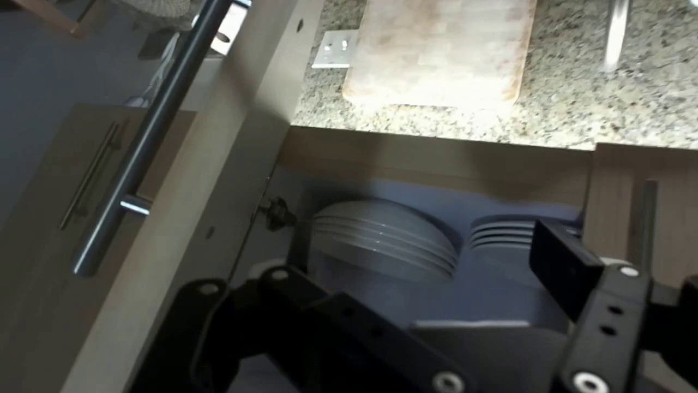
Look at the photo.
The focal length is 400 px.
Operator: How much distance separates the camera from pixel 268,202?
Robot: around 563 millimetres
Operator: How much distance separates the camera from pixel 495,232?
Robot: around 490 millimetres
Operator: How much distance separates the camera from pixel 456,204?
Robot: around 492 millimetres
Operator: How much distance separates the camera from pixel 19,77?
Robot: around 1808 millimetres
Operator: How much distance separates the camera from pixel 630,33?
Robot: around 753 millimetres
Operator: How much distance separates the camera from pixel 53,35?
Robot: around 1820 millimetres
